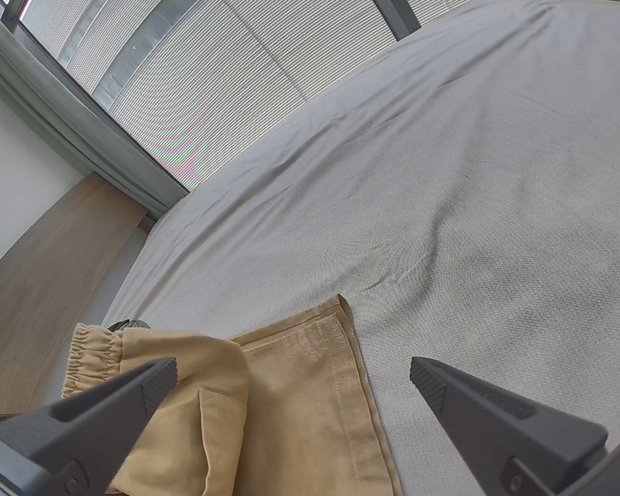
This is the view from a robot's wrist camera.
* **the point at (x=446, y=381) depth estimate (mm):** 72
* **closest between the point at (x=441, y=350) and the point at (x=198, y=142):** point at (x=441, y=350)
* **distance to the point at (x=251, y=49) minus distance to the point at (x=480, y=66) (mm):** 569
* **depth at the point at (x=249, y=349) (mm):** 265
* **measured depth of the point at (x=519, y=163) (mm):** 201
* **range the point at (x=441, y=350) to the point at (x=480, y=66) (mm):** 485
